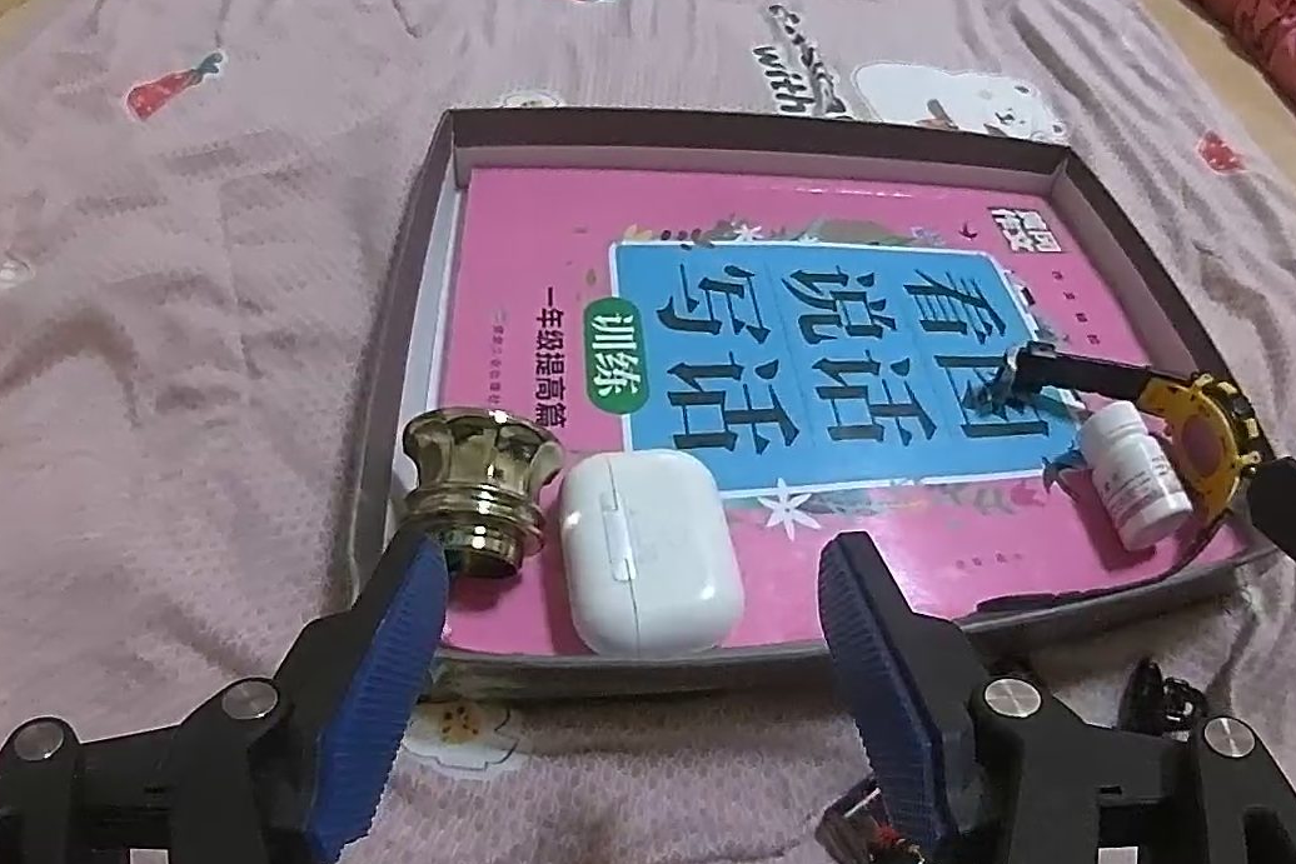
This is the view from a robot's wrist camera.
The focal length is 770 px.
Turned a quarter turn clockwise, would the gold knob sit above the white pill bottle at (1132, 482) in the picture?
yes
After a 180-degree roll of the camera about its lens axis, is the yellow-and-black watch pictured to the right or left of the gold knob?
left
Someone directly behind the camera, looking where it looks, wants to face the shallow grey tray at (390, 414). Should they turn right or left?
left
Going by the picture, should the shallow grey tray at (390, 414) be shifted left or right to make it less off-centre?
right
